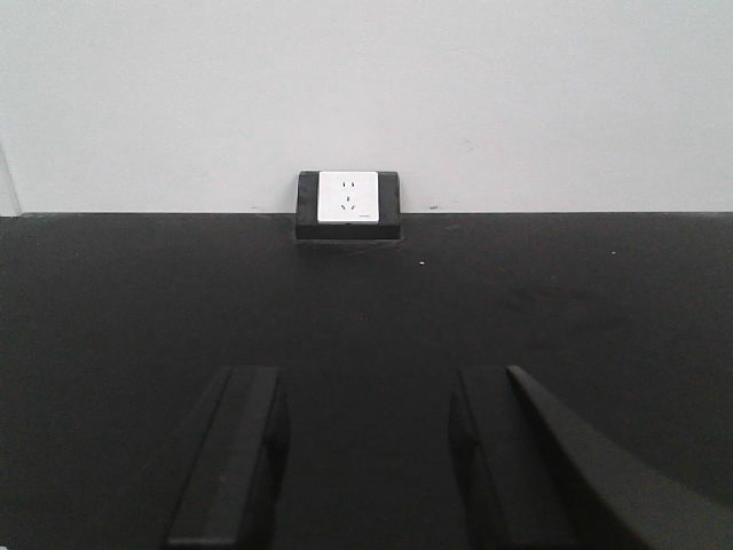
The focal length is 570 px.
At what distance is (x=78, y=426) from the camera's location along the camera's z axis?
491 millimetres

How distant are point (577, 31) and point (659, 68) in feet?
0.41

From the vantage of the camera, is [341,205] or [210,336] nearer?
[210,336]

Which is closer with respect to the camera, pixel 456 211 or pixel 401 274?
pixel 401 274

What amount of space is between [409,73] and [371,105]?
0.07 metres

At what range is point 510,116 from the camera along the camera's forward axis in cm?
79.4

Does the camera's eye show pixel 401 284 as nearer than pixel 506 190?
Yes

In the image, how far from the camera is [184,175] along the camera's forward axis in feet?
2.74

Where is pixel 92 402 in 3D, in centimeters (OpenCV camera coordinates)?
(-24.8, 13.2, 51.7)

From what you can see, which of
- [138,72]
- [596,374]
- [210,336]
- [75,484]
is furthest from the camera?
[138,72]

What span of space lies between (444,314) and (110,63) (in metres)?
0.55

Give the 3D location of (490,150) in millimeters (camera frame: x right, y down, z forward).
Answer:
(181, -154, 819)

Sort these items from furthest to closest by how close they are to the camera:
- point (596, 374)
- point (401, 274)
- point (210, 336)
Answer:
point (401, 274), point (210, 336), point (596, 374)

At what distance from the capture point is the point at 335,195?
796mm

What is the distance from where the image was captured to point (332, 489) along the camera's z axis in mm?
438

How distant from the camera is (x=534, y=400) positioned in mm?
98

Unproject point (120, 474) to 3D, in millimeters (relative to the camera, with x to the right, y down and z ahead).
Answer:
(-193, 172, 450)

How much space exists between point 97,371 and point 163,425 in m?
0.11

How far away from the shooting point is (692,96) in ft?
2.56

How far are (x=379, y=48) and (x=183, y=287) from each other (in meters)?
0.40

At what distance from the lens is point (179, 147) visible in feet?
2.67

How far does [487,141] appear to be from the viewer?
2.664 ft

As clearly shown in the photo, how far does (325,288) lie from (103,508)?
332 millimetres
